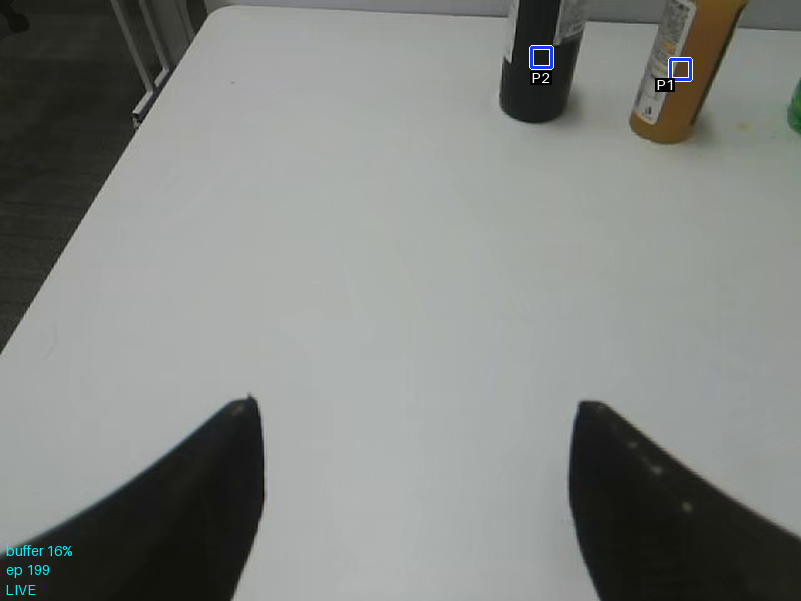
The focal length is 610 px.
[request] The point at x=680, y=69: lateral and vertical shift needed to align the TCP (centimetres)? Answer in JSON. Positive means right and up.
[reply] {"right_cm": 20.4, "up_cm": 5.6}
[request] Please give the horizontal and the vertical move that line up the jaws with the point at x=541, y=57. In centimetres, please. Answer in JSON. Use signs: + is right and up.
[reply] {"right_cm": 10.5, "up_cm": 6.5}
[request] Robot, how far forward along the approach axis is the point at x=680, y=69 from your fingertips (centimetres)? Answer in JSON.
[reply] {"estimate_cm": 39.2}
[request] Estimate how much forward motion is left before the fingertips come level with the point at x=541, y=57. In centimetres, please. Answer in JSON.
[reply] {"estimate_cm": 41.6}
